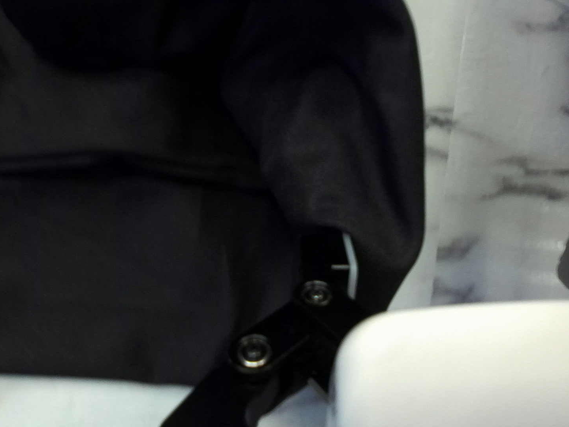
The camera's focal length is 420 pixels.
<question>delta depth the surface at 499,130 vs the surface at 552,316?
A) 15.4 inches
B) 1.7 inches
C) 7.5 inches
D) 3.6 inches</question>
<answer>C)</answer>
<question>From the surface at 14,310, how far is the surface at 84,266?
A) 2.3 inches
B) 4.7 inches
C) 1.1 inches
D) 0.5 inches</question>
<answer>C)</answer>
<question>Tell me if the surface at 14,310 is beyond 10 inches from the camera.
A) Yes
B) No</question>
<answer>B)</answer>
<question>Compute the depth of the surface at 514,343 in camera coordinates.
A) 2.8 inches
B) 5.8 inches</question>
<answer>A)</answer>
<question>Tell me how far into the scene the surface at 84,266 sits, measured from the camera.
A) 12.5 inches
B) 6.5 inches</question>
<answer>B)</answer>
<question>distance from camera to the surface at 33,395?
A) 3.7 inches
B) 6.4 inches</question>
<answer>B)</answer>
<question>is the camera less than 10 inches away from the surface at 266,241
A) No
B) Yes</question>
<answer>B)</answer>
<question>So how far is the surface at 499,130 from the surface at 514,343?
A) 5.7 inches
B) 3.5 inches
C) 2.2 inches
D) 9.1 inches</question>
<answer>D)</answer>
